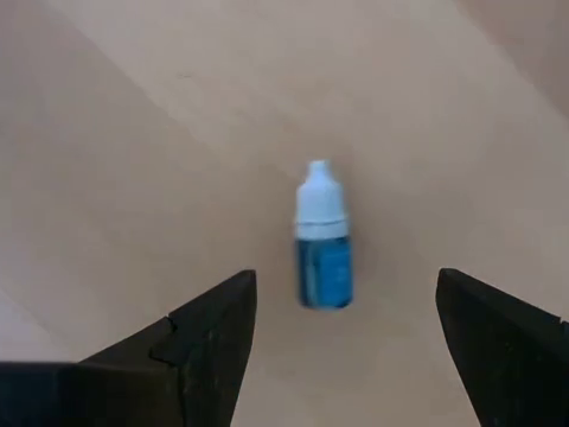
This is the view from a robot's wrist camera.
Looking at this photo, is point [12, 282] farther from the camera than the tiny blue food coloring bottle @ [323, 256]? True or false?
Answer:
true
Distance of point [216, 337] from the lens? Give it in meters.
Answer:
~0.071 meters
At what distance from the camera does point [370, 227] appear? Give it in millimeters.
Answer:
~144 millimeters
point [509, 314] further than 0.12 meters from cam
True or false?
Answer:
false
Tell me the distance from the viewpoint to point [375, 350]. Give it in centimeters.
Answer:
~15.2 centimeters
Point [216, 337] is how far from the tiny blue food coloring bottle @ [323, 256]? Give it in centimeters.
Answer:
~6.3 centimeters
